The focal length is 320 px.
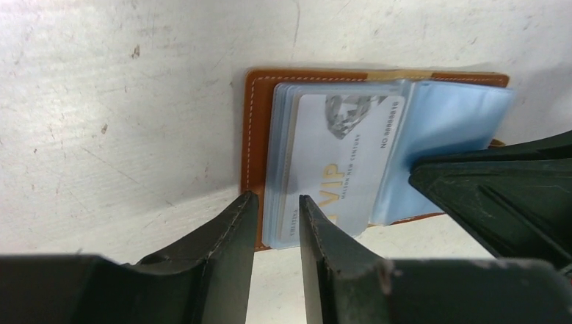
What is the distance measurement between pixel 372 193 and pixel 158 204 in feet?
0.371

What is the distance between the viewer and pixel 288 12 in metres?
0.131

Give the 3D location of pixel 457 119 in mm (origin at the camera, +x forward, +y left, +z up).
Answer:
(176, -96, 24)

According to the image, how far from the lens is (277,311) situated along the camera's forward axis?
0.229 m

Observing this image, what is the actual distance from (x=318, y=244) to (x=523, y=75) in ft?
0.638

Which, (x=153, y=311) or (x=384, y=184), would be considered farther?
(x=384, y=184)

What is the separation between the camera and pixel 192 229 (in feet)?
0.550

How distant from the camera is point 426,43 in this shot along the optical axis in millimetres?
161

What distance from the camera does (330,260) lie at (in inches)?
2.84

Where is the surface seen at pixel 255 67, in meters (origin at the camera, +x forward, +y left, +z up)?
(0.137, 0.013, 0.041)

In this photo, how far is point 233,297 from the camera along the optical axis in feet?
0.309

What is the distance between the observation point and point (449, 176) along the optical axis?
0.170 metres

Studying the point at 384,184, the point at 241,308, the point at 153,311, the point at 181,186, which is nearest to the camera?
the point at 153,311

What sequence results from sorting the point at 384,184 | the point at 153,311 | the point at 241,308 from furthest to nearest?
the point at 384,184 → the point at 241,308 → the point at 153,311

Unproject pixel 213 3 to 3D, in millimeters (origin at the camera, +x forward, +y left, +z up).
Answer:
(120, 27, 60)

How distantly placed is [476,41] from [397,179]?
0.087 m

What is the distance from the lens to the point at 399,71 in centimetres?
16.2

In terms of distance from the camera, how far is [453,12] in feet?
0.517

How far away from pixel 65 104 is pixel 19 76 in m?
0.016

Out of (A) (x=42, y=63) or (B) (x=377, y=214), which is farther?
(B) (x=377, y=214)

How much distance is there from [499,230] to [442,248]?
10.6 cm

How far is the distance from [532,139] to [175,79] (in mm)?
252

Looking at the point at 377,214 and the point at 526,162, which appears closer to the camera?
the point at 526,162
